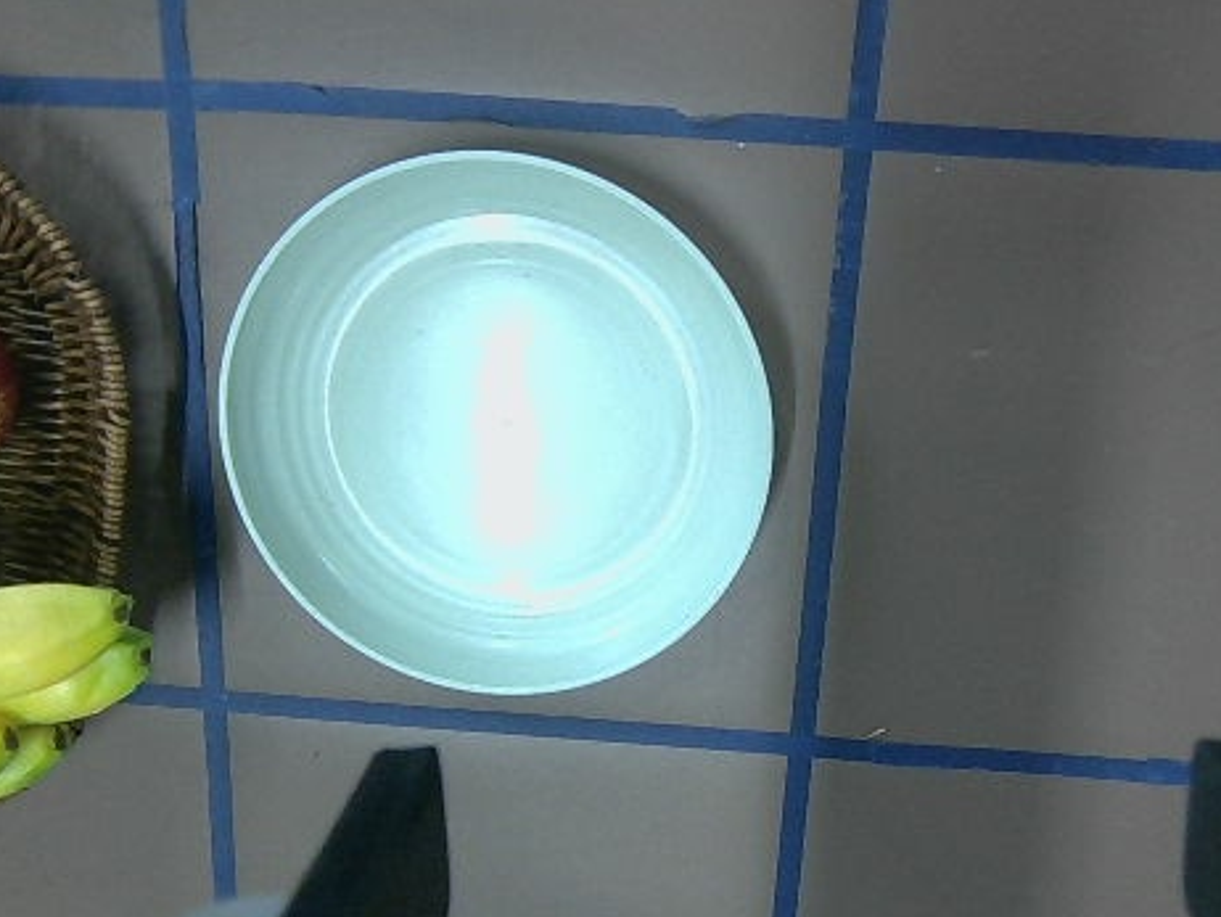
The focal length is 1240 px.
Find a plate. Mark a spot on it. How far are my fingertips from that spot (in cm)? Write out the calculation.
Where the fingertips would meet: at (813, 769), depth ~ 15.9 cm
Plate: at (498, 421), depth ~ 45.2 cm
Forward = object depth - fingertip depth = 45.2 - 15.9 = 29.3 cm
Right of the fingertips ~ -9.4 cm
Down from the fingertips ~ -5.6 cm
Total distance = sqrt(forward**2 + right**2 + down**2) = sqrt(29.3**2 + (-9.4)**2 + (-5.6)**2) = 31.3 cm
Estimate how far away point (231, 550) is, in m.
0.479
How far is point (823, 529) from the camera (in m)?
0.467
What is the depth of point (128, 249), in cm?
44.8
